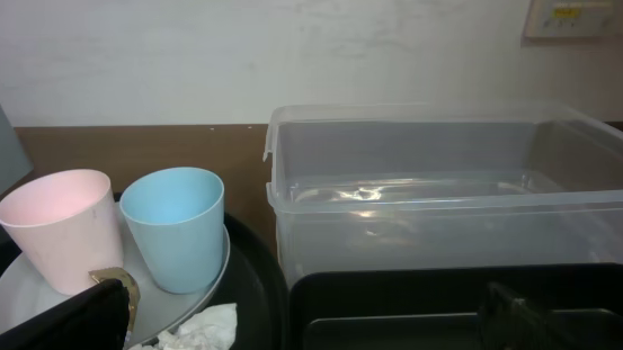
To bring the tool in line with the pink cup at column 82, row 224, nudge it left.
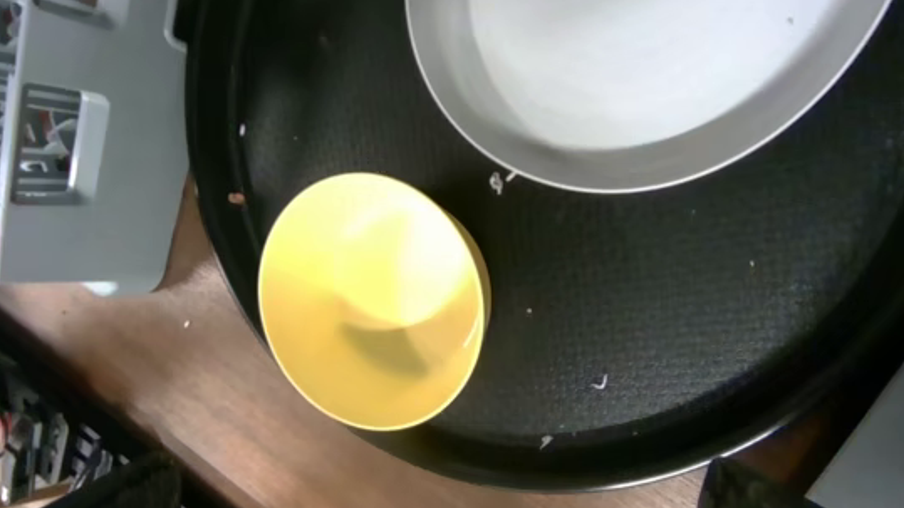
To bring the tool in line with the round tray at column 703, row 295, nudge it right.
